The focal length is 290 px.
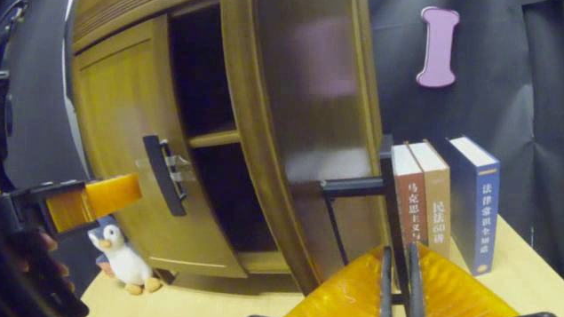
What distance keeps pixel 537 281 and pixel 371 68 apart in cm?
51.6

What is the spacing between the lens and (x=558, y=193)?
607mm

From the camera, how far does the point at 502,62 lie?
2.350 ft

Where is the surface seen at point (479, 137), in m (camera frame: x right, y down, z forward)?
(0.711, -0.082, 0.852)

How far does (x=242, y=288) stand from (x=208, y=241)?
21.5 centimetres

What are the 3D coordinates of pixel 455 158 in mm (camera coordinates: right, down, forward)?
(303, 4, 435)

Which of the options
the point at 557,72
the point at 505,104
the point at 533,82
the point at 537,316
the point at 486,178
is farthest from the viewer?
the point at 505,104

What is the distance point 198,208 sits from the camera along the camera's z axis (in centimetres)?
46.5

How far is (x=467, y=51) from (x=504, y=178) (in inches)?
22.80

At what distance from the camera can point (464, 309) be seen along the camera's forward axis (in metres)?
0.069

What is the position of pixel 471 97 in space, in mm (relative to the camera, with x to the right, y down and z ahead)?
(653, -247, 815)

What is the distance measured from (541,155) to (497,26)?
0.576 meters

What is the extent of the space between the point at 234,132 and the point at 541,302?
596 mm

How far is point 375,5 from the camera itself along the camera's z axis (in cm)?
80.5

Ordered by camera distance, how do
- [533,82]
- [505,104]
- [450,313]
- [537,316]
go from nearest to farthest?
[537,316], [450,313], [533,82], [505,104]

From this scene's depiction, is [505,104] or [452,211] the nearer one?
[452,211]

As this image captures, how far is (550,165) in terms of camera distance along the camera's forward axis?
63.8 centimetres

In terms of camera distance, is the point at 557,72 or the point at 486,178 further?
the point at 557,72

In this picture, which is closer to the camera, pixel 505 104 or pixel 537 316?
pixel 537 316

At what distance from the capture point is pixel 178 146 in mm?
424

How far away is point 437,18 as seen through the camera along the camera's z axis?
2.459ft

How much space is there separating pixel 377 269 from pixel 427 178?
0.320m

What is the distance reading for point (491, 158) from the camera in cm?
34.1
